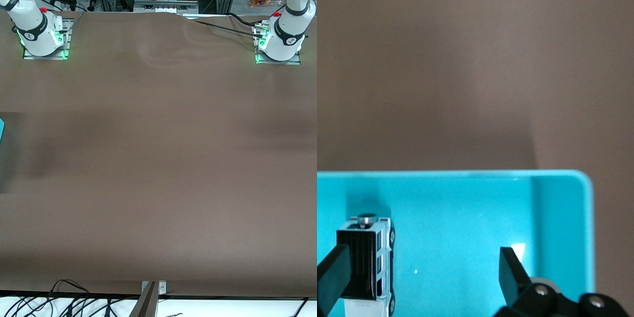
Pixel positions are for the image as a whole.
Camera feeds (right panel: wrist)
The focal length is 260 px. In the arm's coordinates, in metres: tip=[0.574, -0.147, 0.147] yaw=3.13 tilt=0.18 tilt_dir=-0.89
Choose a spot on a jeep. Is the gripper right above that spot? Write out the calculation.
Jeep: at (366, 265)
Spot straight below the gripper: (447, 212)
Gap right in the picture ≈ -0.069 m
Gap up in the picture ≈ -0.037 m
Picture right, in the arm's axes = (cos(yaw), sin(yaw)) = (cos(3.13), sin(3.13)) = (-1.000, 0.012)
Picture up, in the arm's axes = (-sin(yaw), cos(yaw)) = (-0.012, -1.000)
Move = gap right * picture right + gap up * picture up = -0.069 * (-1.000, 0.012) + (-0.037) * (-0.012, -1.000) = (0.069, 0.036) m
New position = tip + move = (0.574, -0.147) + (0.069, 0.036) = (0.643, -0.111) m
Length of the move = sqrt(0.069^2 + 0.036^2) = 0.078 m
Lined up (within 0.02 m)? 0.078 >= 0.02, so no
